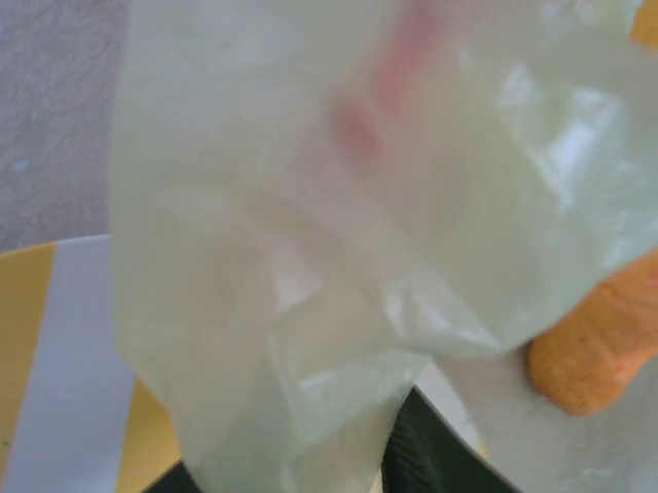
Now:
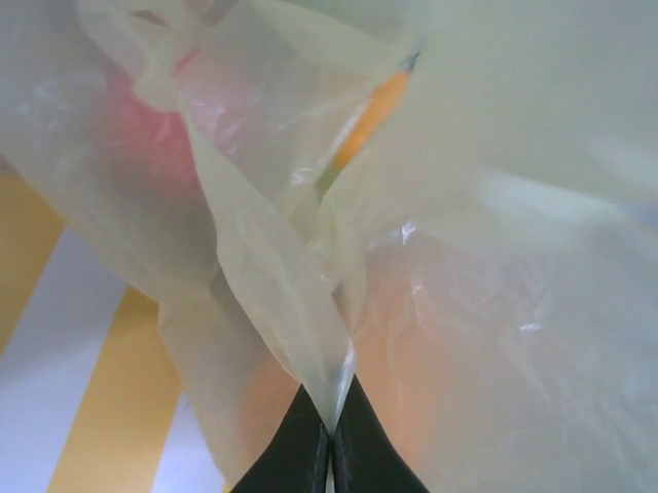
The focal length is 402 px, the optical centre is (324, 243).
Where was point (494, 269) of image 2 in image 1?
out of view
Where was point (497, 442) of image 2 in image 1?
out of view
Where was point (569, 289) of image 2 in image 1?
out of view
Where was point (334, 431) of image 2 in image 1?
on the gripper
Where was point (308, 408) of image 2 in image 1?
on the gripper
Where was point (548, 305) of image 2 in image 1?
out of view
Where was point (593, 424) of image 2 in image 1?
out of view
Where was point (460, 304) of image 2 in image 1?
out of view
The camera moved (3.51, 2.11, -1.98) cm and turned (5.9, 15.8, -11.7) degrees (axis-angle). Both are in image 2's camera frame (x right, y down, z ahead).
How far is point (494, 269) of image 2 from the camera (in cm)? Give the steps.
Same point in image 1: out of view, so can't triangulate
Depth by eye ≈ 21.9 cm
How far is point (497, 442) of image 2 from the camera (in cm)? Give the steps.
Same point in image 1: out of view, so can't triangulate
Depth by eye ≈ 20.7 cm
